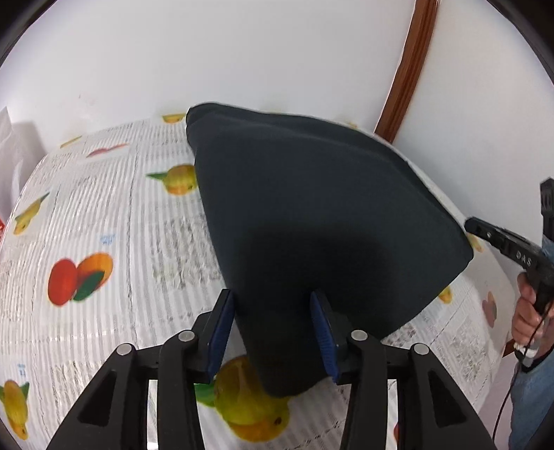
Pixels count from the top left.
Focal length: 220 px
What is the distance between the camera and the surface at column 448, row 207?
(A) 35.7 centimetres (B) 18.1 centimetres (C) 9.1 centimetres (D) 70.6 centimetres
A
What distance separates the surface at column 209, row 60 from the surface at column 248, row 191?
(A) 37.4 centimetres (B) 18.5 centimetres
A
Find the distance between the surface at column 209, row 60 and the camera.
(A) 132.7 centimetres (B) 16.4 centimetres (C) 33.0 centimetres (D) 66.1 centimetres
C
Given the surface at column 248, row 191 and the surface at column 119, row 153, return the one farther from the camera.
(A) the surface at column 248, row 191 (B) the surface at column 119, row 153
B
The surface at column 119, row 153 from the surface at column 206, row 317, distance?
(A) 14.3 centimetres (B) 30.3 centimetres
B
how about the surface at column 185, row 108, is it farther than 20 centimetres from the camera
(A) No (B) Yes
B
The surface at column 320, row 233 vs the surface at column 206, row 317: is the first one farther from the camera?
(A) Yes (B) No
A
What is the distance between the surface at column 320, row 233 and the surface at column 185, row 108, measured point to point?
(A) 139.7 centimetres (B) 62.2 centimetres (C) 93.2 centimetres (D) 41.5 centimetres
D
